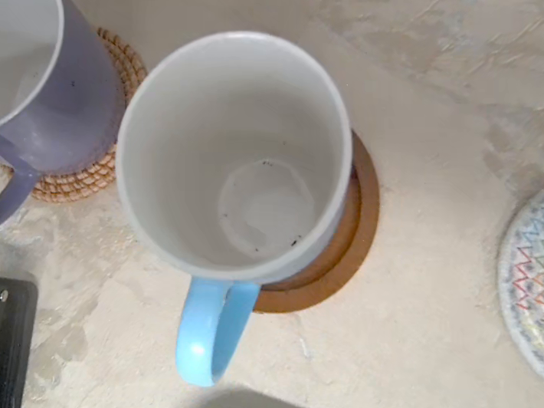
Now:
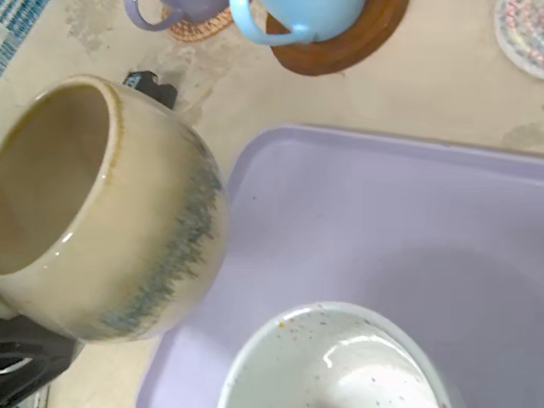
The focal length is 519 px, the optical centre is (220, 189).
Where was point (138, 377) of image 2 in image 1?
out of view
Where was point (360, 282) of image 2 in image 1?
out of view
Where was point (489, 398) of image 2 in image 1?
out of view
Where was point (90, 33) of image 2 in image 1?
out of view
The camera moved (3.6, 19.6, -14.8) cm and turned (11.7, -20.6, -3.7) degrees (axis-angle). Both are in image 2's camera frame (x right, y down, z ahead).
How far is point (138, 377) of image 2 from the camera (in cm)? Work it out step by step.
In image 1: out of view, so can't triangulate
Depth by eye ≈ 35.3 cm
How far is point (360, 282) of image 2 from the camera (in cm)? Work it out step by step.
In image 1: out of view, so can't triangulate
Depth by eye ≈ 29.7 cm
